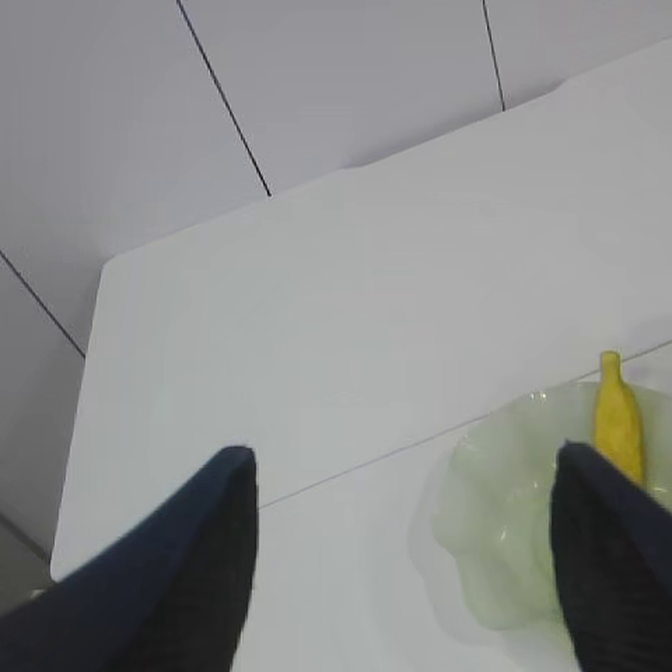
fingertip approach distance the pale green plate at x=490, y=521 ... 13 inches
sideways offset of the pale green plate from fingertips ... 3 inches right
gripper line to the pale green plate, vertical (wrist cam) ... 10 inches down
